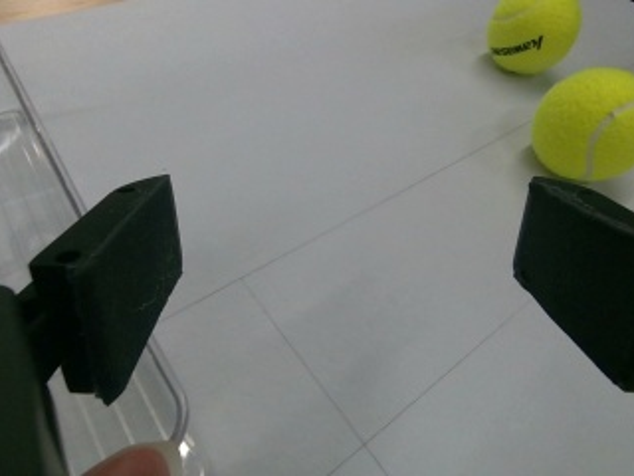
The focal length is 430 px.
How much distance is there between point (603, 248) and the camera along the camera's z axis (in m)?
0.077

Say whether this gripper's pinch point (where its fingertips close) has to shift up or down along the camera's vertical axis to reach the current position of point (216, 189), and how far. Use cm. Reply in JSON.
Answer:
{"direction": "up", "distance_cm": 2.2}

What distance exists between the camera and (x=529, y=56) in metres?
0.324

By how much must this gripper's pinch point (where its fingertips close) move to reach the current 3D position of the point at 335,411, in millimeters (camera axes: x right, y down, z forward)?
(2, 74, 65)

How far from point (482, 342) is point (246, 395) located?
109 mm

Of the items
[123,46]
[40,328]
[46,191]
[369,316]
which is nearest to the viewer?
[40,328]

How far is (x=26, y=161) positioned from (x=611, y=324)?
276mm

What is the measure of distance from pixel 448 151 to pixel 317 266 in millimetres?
131

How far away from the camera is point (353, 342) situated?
0.192 m

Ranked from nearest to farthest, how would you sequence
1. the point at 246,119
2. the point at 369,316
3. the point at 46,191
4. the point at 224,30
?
the point at 369,316, the point at 46,191, the point at 246,119, the point at 224,30

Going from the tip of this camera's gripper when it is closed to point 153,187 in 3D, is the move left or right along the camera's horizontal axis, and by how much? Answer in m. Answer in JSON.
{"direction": "left", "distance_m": 0.040}

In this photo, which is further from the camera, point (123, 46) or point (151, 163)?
point (123, 46)

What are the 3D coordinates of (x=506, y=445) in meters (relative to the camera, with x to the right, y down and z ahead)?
(0.076, 0.083, 0.171)

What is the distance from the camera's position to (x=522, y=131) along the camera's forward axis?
0.305 meters

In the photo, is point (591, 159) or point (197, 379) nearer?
point (197, 379)

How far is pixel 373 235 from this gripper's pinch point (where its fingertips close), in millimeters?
127

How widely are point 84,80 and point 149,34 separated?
7.5 cm

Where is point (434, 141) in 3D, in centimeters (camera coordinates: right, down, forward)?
(7.9, -6.5, 28.8)

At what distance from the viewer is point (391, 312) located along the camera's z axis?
0.666 feet

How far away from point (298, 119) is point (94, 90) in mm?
137

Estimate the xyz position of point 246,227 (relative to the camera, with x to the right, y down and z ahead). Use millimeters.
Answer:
(-37, -6, 226)

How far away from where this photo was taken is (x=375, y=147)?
0.277 metres

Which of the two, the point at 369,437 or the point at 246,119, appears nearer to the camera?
the point at 369,437

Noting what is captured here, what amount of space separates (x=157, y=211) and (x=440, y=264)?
166 millimetres

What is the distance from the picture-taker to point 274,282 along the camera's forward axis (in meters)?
0.207

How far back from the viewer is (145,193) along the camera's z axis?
0.089 metres

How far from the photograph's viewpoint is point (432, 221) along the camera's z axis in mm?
243
